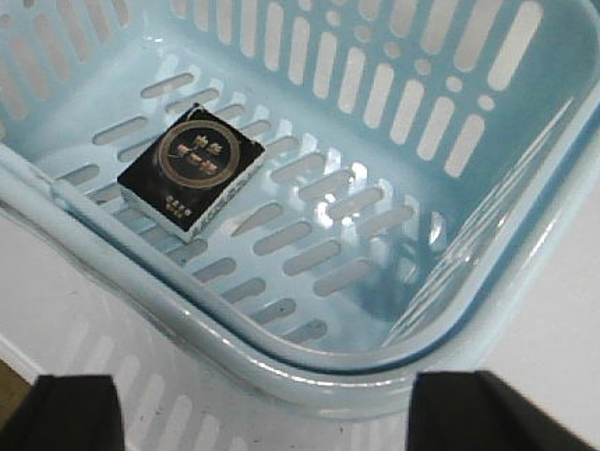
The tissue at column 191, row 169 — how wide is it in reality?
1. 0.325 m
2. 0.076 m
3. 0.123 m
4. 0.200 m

2. 0.076 m

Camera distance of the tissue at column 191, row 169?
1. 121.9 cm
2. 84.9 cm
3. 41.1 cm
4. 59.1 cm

3. 41.1 cm

